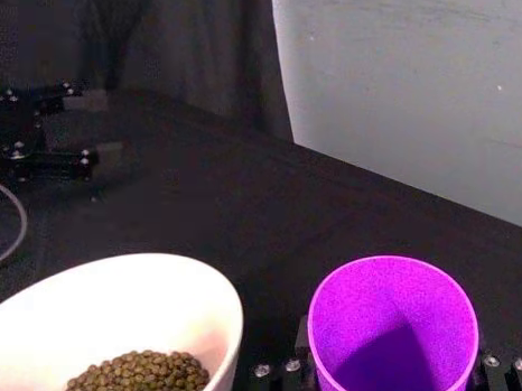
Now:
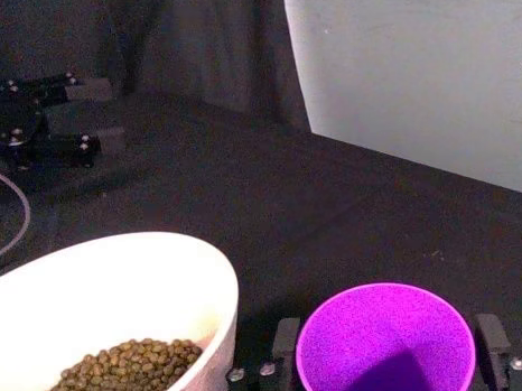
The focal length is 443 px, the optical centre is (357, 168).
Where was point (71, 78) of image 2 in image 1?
[68, 89]
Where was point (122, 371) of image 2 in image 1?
[126, 381]
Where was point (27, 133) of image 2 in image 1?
[29, 147]
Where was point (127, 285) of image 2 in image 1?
[131, 301]
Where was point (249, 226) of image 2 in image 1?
[238, 239]
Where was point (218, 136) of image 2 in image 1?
[205, 142]
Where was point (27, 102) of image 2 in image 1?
[26, 113]
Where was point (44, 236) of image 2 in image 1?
[35, 240]
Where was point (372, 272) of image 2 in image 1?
hidden
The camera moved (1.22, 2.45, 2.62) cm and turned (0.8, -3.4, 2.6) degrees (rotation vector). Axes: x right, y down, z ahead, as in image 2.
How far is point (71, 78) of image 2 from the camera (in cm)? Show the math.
Same point in image 1: (68, 89)
Lens distortion: small
Corrected for the turn = (68, 89) rotated by (-0.8, 3.4, -2.6) degrees = (102, 110)
Disparity in y = 110 − 78 = 32 px
Pixels from centre = 110 − 168 = -58 px
Depth = (focal length × move down − pixels from centre × move ahead) ÷ disparity = (443 × 2.45 − (-58) × 2.62) ÷ 32 = (1085.35 − (-151.96)) ÷ 32 = 1237.31 ÷ 32 = 38.7 cm
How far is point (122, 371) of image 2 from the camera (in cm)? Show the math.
Same point in image 1: (126, 381)
Lens distortion: small
Corrected for the turn = (126, 381) rotated by (-0.8, 3.4, -2.6) degrees = (167, 392)
Disparity in x = 167 − 122 = 45 px
Pixels from centre = 167 − 357 = -190 px
Depth = (focal length × move right − pixels from centre × move ahead) ÷ disparity = (443 × 1.22 − (-190) × 2.62) ÷ 45 = (540.46 − (-497.8)) ÷ 45 = 1038.26 ÷ 45 = 23.1 cm
